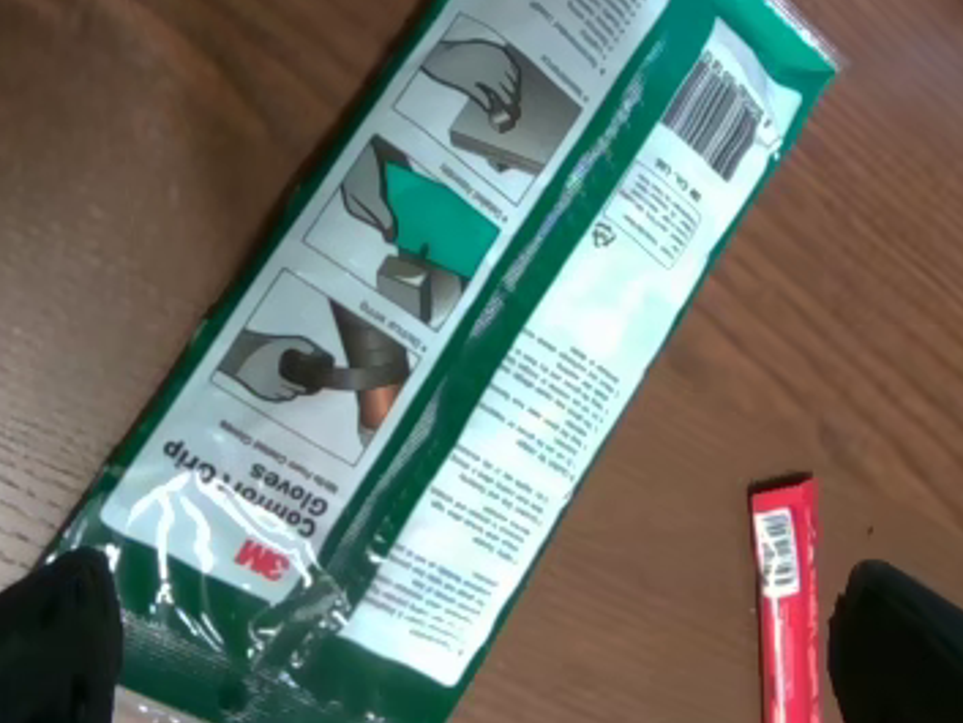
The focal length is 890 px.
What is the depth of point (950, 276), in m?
0.374
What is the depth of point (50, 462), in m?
0.248
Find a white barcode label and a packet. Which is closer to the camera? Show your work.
White barcode label: pixel (776, 527), depth ≈ 34.0 cm
Packet: pixel (339, 481), depth ≈ 26.6 cm
Comparison: 26.6 < 34.0
Closer to the camera: packet
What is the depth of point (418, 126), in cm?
26.5
